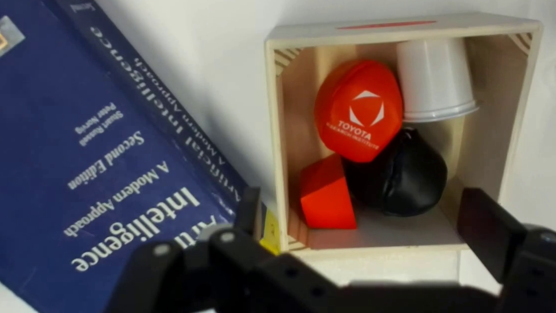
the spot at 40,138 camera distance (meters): 0.220
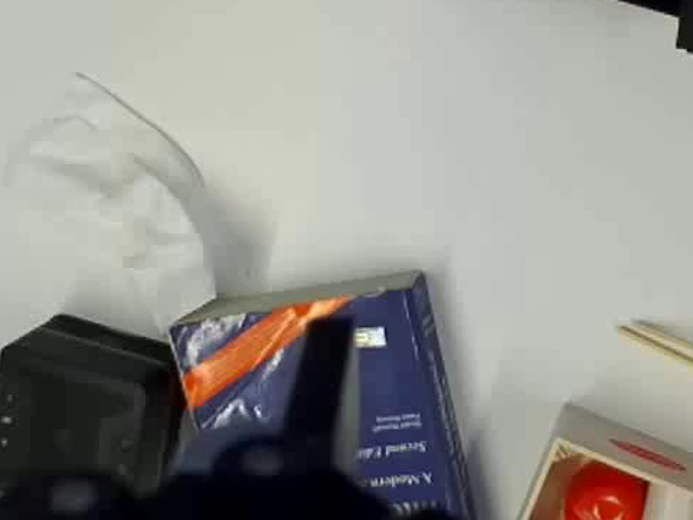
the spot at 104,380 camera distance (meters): 0.749
